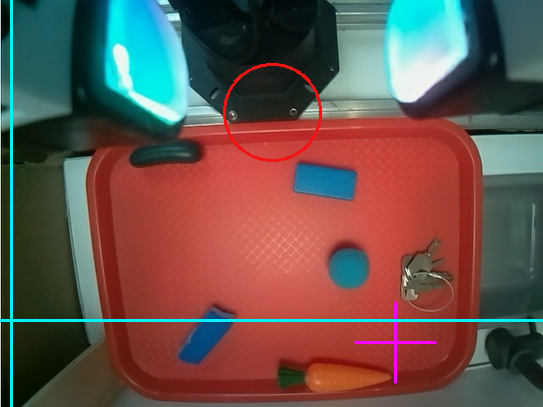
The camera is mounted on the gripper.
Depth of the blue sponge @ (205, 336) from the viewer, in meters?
0.287 m.
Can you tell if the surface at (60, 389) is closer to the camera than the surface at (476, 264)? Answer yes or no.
Yes.
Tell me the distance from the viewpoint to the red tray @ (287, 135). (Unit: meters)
0.276 m.
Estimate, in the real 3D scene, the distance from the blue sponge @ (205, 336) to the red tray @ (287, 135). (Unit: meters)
0.223 m.
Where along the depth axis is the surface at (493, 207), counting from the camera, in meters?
0.290 m.
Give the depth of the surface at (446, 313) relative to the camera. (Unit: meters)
0.299 m.
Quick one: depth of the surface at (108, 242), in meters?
0.288 m.
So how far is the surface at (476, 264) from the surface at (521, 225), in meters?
0.073 m.
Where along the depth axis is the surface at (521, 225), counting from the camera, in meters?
0.291 m.
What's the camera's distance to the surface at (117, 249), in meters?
0.296 m.
